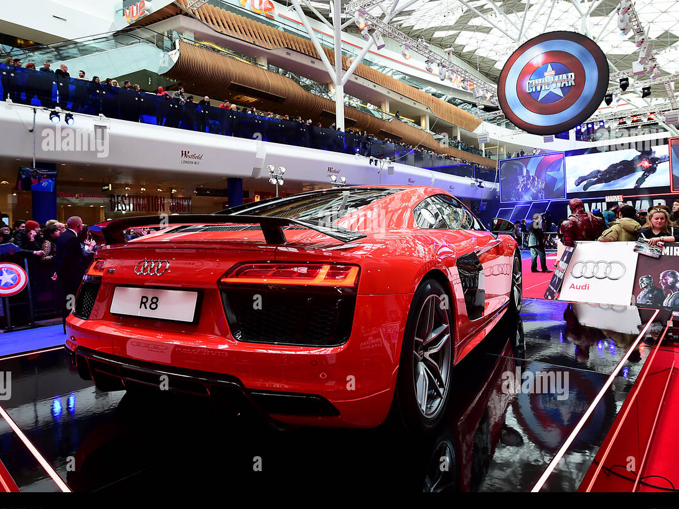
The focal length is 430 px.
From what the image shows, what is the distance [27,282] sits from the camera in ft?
18.0

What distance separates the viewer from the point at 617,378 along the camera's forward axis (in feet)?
7.15

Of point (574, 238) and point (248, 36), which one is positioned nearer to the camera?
point (574, 238)

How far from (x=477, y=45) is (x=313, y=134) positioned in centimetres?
2277

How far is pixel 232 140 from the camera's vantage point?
12868 mm

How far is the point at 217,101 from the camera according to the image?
20368mm

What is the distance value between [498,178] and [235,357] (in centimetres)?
2615

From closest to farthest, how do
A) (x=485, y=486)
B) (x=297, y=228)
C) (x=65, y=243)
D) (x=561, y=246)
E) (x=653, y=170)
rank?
(x=485, y=486)
(x=297, y=228)
(x=65, y=243)
(x=561, y=246)
(x=653, y=170)

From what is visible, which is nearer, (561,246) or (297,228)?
(297,228)

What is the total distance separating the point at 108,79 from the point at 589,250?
1159cm

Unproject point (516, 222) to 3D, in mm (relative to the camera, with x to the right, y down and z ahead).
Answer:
(9536, -1729, 22527)

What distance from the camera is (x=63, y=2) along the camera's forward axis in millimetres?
16130

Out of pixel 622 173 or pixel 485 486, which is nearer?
pixel 485 486

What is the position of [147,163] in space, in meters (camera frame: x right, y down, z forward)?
(-4.97, -2.37, 11.17)

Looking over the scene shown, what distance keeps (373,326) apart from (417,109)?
107 ft

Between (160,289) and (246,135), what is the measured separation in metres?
12.5

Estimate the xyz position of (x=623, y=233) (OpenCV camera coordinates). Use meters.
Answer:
(3.59, -0.27, 5.26)

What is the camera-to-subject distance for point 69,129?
9698 millimetres

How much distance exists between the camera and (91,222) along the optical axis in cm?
1471

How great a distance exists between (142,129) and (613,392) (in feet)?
38.0

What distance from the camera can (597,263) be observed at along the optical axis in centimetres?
503

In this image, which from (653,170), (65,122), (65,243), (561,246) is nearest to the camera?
(65,243)

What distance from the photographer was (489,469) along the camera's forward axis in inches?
55.8
